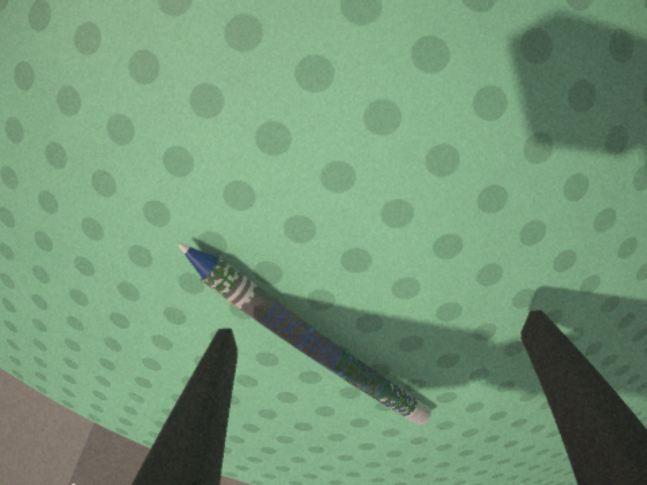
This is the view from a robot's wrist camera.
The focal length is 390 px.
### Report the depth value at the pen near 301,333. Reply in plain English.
The depth of the pen near 301,333 is 5.4 inches.

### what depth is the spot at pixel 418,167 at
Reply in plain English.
The spot at pixel 418,167 is at a depth of 4.3 inches.

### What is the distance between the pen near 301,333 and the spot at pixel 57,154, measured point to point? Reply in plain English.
Measured in 3D, the distance from the pen near 301,333 to the spot at pixel 57,154 is 4.3 inches.

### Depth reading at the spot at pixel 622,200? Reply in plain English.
The spot at pixel 622,200 appears at a camera distance of 4.3 inches.

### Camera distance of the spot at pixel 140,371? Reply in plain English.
From the lens, the spot at pixel 140,371 is about 6.9 inches away.

